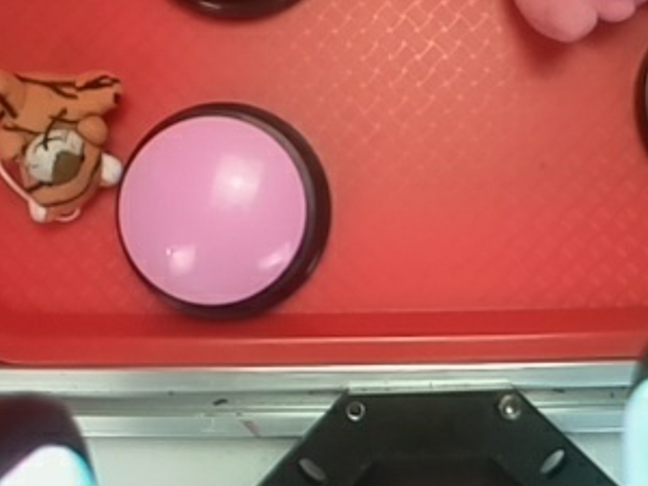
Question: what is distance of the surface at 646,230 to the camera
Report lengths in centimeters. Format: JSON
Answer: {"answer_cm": 29.6}

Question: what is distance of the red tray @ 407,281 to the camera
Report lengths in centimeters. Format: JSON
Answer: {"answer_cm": 30.0}

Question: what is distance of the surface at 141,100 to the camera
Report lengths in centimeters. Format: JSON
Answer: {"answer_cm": 30.3}

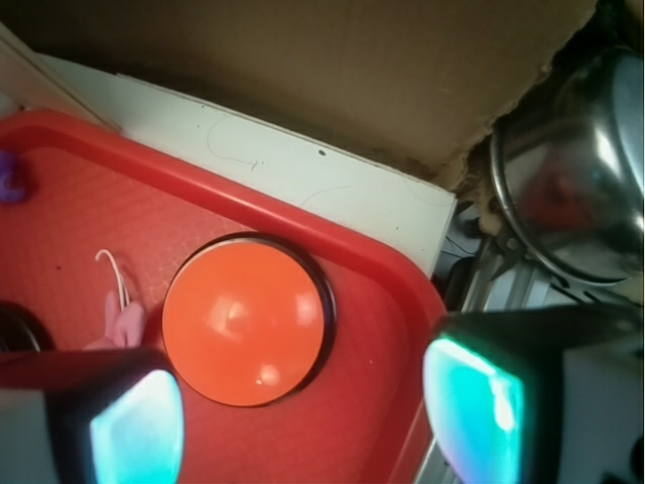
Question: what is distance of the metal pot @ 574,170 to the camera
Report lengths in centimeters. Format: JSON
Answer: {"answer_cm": 14.2}

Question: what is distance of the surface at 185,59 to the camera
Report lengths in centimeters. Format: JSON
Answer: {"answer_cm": 19.1}

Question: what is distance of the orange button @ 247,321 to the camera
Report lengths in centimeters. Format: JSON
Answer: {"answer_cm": 14.7}

